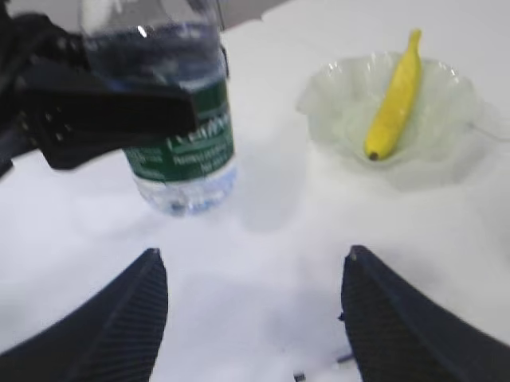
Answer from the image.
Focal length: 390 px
Input: If I pad the canvas so the banana ends up centred, which side needs the extra padding, left or right? Format: JSON
Output: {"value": "right"}
Input: Mirror this picture across its vertical midline: is the banana now left or right of centre? Format: JSON
Output: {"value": "left"}
Input: Which side edge of the frame is the plate at x=343, y=99 closest to: left or right? Format: JSON
Output: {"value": "right"}
